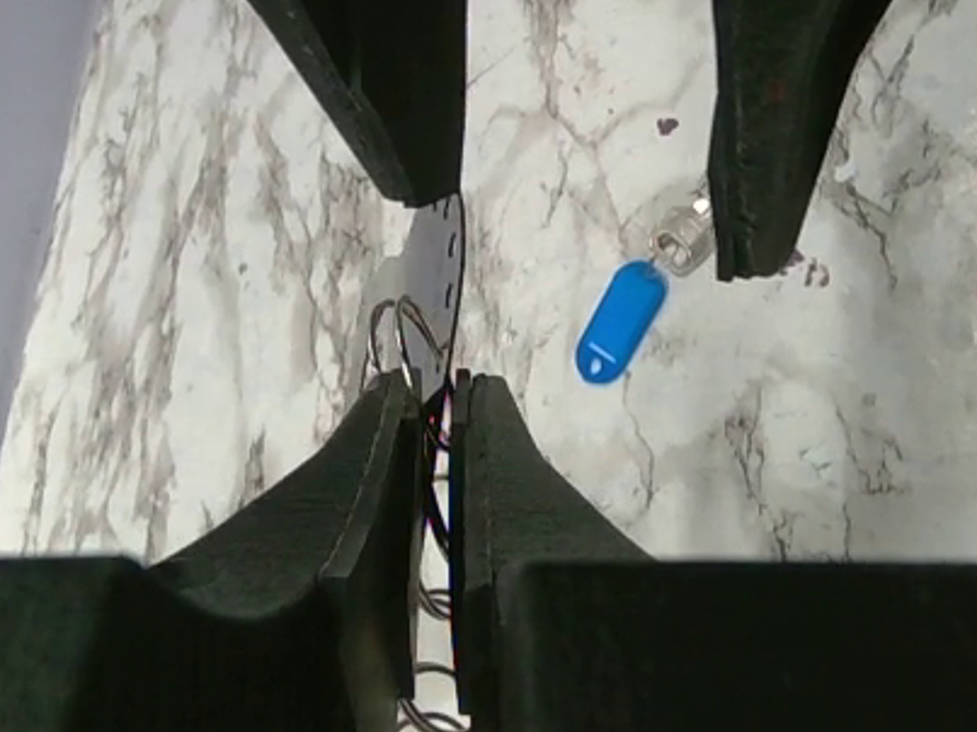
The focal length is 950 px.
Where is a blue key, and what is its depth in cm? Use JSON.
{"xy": [636, 292], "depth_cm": 34.8}
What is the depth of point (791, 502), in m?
0.292
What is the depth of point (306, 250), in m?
0.504
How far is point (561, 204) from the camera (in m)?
0.391
